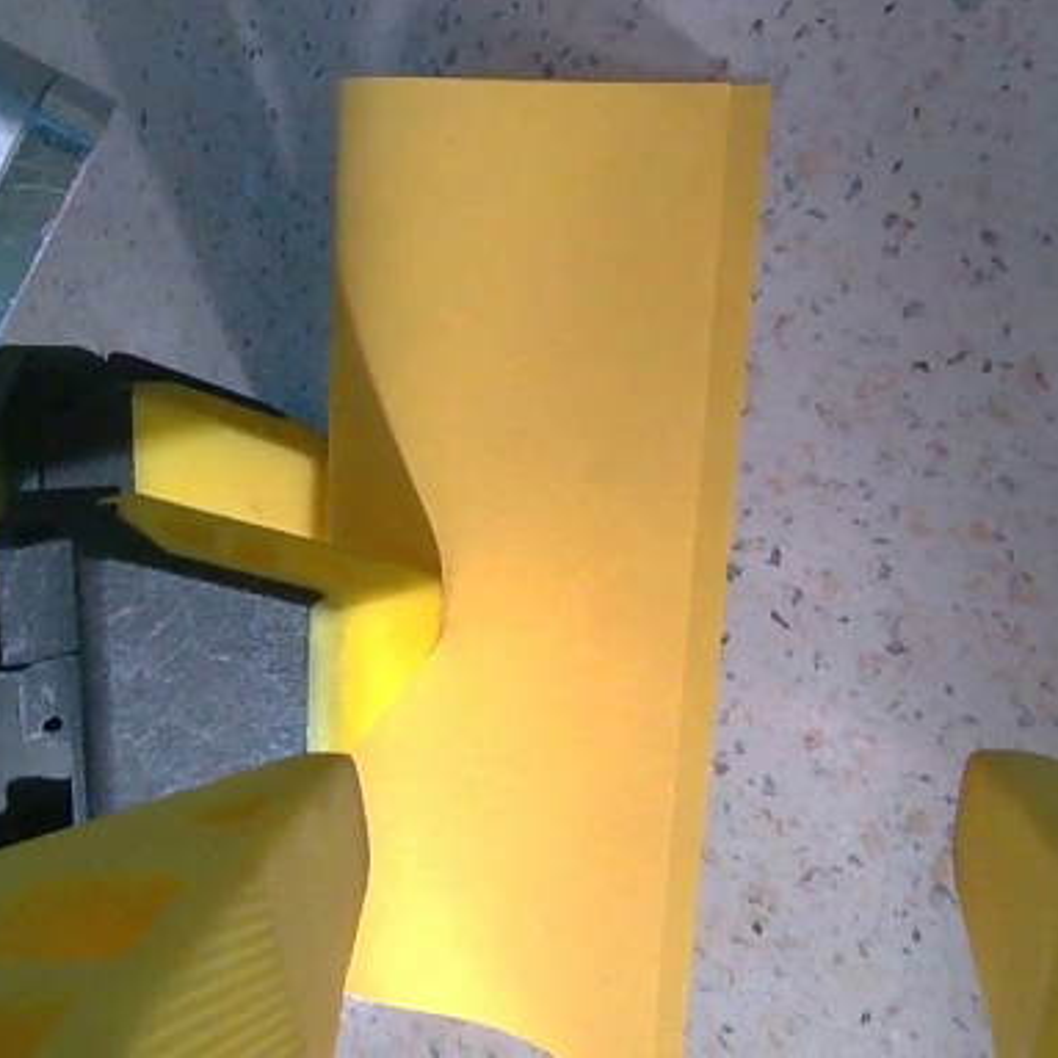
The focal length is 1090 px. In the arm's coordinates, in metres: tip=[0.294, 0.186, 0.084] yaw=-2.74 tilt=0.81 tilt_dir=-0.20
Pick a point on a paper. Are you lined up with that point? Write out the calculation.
Paper: at (542, 236)
Where the gripper would land if lowered straight down: (1011, 636)
Error right in the image ≈ -0.079 m
Error up in the image ≈ 0.062 m
Image right, in the arm's axes = (cos(yaw), sin(yaw)) = (cos(-2.74), sin(-2.74)) = (-0.920, -0.391)
Image up, in the arm's axes = (-sin(yaw), cos(yaw)) = (0.391, -0.920)
Move = error right × image right + error up × image up = -0.079 × (-0.920, -0.391) + 0.062 × (0.391, -0.920) = (0.097, -0.026) m
Target = tip + move = (0.294, 0.186) + (0.097, -0.026) = (0.391, 0.160) m
Length of the move = √(0.097² + (-0.026)²) = 0.100 m
Lined up (within 0.02 m)? 0.100 ≥ 0.02, so no
